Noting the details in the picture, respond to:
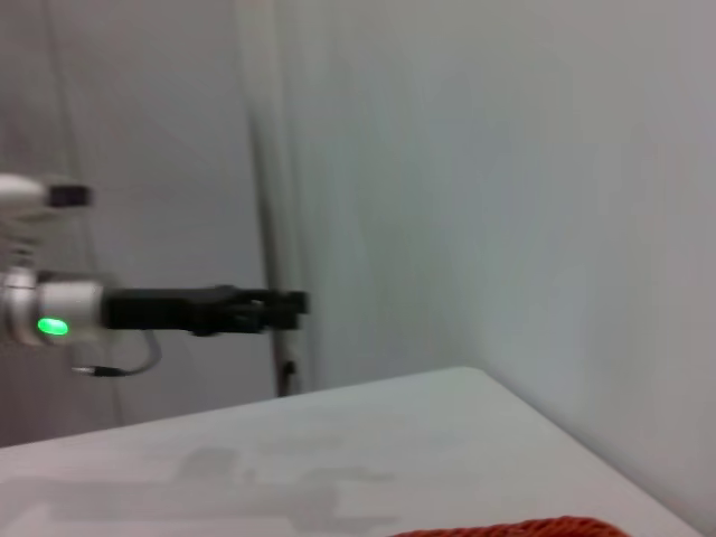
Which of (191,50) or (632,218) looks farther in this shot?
(191,50)

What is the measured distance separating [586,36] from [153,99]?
1045 mm

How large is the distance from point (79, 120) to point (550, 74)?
3.479ft

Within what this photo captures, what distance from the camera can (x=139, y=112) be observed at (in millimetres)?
1401

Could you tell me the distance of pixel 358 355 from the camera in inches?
49.21

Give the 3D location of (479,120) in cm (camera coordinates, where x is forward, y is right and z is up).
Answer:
(75.4, 12.6, 16.6)

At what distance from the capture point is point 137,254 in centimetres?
147.4

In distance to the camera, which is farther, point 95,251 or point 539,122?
point 95,251

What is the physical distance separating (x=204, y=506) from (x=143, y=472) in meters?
0.09

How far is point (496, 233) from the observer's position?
75.3cm

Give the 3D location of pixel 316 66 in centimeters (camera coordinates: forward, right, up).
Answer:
(124.4, -9.1, 37.3)

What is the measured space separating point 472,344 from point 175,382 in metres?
0.91

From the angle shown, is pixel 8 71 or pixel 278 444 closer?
pixel 278 444

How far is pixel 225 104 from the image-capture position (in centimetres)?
145.1

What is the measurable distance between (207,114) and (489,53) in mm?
870

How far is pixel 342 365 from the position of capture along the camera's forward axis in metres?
1.34

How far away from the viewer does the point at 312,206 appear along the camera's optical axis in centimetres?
139.1

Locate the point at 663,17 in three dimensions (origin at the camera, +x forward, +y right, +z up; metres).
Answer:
(0.498, 0.217, 0.184)

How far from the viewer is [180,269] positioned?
1.51 m

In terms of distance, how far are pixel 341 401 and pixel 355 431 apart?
2.78 inches

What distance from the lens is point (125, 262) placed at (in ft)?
4.83
